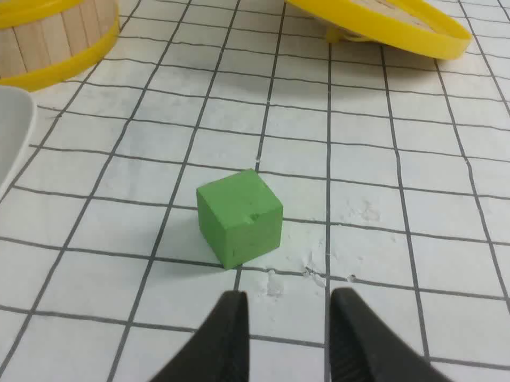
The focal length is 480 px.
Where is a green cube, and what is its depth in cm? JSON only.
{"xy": [238, 203], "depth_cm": 25.2}
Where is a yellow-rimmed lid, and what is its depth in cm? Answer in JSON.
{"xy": [406, 24], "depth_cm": 35.0}
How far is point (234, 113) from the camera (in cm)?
37.4
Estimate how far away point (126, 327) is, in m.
0.237
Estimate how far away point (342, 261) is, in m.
0.275
